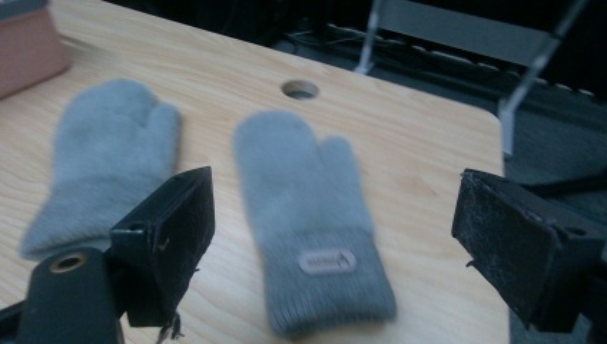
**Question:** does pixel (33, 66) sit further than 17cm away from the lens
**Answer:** yes

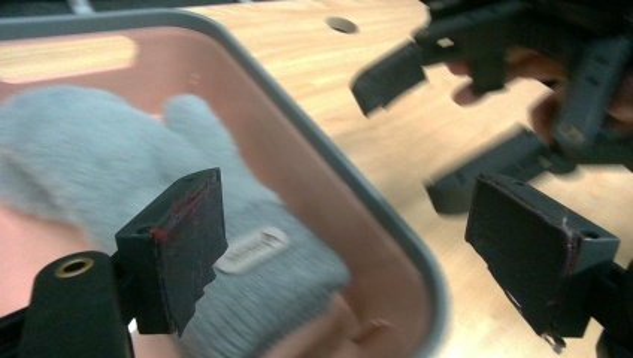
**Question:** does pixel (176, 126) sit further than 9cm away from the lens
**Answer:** yes

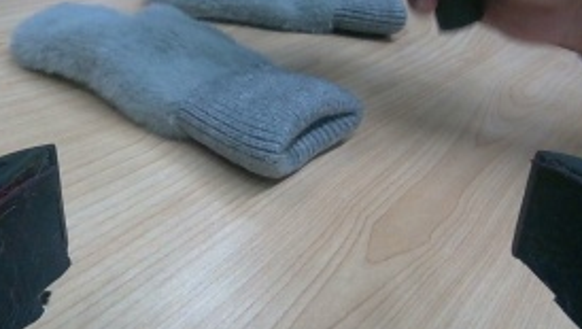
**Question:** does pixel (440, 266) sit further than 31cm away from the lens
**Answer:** no

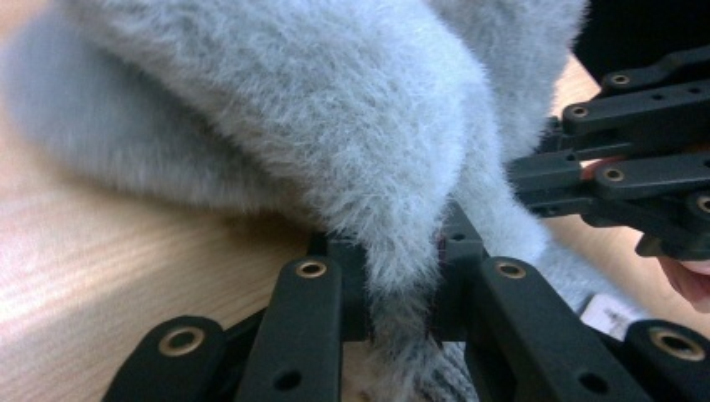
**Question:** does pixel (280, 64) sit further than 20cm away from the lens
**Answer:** no

